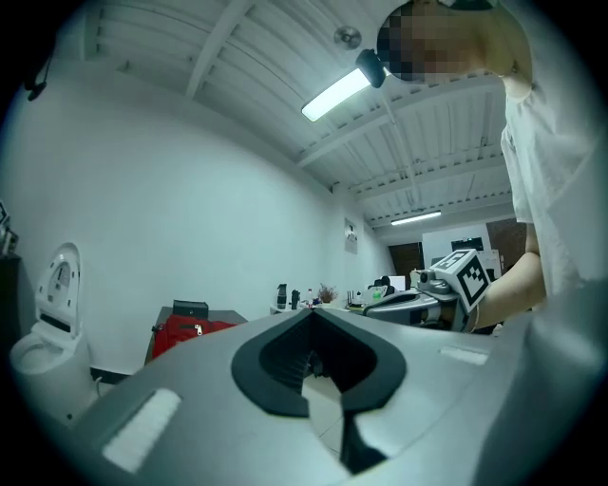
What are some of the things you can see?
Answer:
A person, toilet, red bag-like item, ceiling lights, cube with black-and-white markers
Not the pixel distance, the real one: how far is the surface at (368, 189) from the point at (195, 330) in inches? A rough figure will do.
Answer:
129 inches.
Which of the point at (195, 330) and the surface at (240, 331) is at the greater distance from the camera?
Answer:
The point at (195, 330).
What's the z-distance of the surface at (411, 273) from the camera in inches? A rough figure will do.
Answer:
77 inches.
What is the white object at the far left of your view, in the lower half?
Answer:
A toilet with its lid up
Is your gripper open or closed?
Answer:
I can't tell for sure
